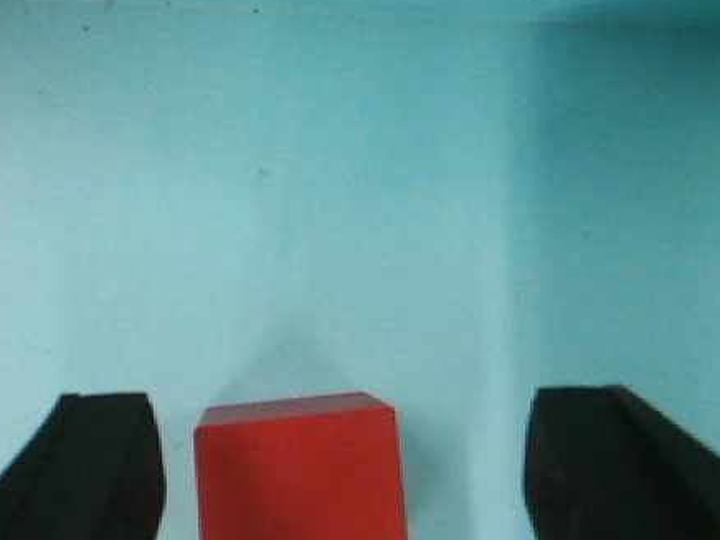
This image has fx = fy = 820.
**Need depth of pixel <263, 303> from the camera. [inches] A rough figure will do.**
I'd say 7in.

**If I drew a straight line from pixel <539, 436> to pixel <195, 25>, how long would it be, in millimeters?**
I'd say 126mm.

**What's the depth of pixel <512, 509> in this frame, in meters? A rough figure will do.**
Maybe 0.19m.

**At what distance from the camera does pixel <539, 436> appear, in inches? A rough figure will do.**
Around 4in.

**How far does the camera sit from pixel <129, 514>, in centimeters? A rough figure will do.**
Its depth is about 10cm.

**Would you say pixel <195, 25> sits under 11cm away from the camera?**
no

